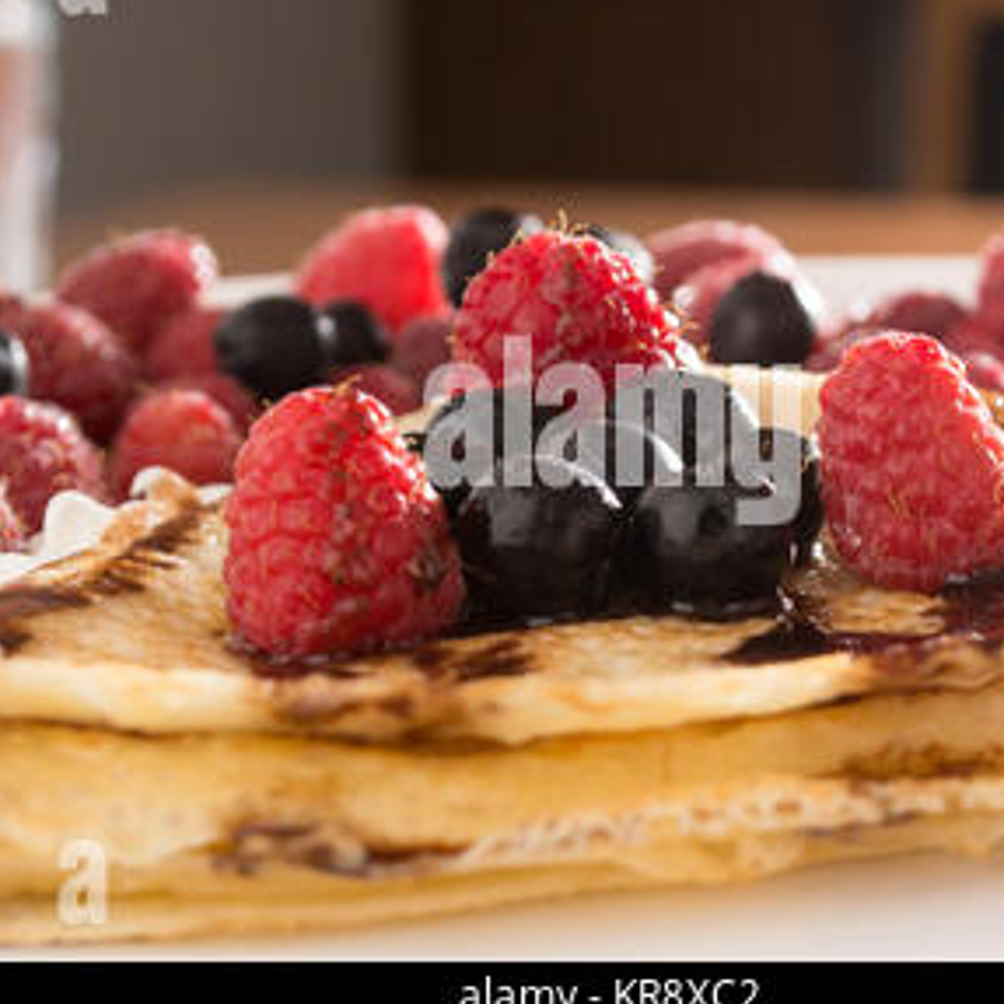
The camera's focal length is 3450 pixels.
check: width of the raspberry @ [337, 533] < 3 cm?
Yes

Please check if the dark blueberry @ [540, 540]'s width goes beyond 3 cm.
No

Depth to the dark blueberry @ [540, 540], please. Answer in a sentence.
In this image, the depth of the dark blueberry @ [540, 540] is roughly 29.2 cm.

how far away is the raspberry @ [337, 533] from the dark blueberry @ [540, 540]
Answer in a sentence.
In the real scene, the dark blueberry @ [540, 540] and the raspberry @ [337, 533] are separated by 1.8 cm, point to point.

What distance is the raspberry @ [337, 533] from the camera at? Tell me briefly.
The raspberry @ [337, 533] lies at roughly 28.6 cm from the camera.

